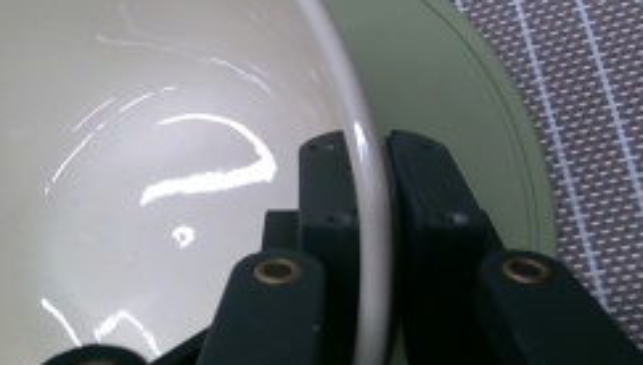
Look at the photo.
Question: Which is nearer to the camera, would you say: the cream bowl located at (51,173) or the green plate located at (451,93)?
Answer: the green plate

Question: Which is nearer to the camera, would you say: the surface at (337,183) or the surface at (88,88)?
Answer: the surface at (337,183)

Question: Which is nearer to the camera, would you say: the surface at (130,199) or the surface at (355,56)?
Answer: the surface at (355,56)

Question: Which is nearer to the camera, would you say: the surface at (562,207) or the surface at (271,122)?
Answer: the surface at (562,207)

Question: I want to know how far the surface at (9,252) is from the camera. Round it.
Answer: 17 cm

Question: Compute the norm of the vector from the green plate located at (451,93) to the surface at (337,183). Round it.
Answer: 5 cm

